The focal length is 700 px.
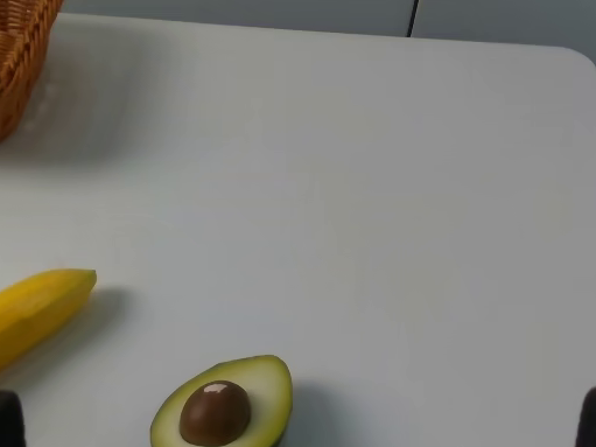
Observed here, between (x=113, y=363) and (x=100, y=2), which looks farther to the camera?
(x=100, y=2)

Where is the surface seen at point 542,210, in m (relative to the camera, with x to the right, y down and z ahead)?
(0.179, -0.009, 0.524)

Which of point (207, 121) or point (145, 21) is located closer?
point (207, 121)

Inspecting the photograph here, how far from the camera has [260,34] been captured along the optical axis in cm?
64.3

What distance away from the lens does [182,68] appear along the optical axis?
59.9 centimetres

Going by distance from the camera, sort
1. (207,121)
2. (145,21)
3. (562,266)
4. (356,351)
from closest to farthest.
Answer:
(356,351)
(562,266)
(207,121)
(145,21)

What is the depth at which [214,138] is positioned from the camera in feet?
1.79

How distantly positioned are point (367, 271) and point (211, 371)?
13.9cm

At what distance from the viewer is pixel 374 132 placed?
1.859ft

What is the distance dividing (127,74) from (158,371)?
0.28 m

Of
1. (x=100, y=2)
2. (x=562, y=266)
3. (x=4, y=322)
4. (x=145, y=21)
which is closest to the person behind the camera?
(x=4, y=322)

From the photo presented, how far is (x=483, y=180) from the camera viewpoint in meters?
0.54

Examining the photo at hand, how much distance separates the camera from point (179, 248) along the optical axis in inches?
18.45

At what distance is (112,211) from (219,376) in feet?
0.54

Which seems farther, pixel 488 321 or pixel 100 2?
pixel 100 2

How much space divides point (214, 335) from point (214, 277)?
0.04m

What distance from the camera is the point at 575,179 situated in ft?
1.80

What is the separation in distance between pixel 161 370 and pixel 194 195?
5.60 inches

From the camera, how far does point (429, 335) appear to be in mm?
441

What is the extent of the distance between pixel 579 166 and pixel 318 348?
0.27 metres

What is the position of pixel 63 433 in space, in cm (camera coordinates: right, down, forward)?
(-12.6, 11.3, 37.6)

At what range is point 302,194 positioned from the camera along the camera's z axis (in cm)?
51.3

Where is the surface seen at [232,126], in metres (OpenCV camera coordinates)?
(-0.052, -0.077, 0.555)
